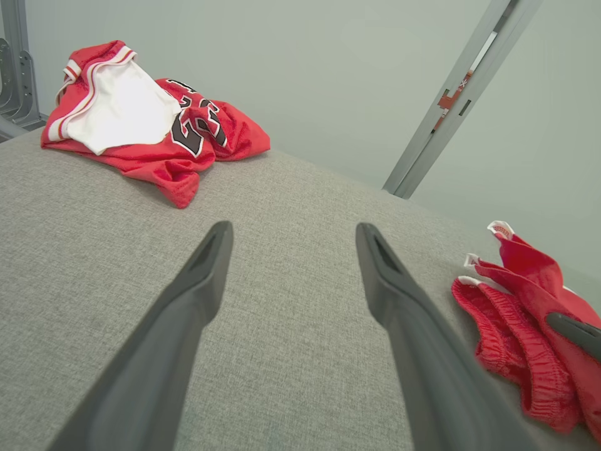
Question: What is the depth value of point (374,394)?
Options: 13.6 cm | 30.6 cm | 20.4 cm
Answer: 20.4 cm

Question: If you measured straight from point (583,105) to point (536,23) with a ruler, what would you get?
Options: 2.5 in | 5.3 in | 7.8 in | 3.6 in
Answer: 7.8 in

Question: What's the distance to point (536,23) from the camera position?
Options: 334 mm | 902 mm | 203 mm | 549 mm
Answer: 549 mm

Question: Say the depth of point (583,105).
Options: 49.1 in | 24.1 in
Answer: 24.1 in

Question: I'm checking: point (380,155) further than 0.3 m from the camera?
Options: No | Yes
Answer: Yes

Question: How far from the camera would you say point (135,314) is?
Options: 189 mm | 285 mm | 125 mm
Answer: 189 mm

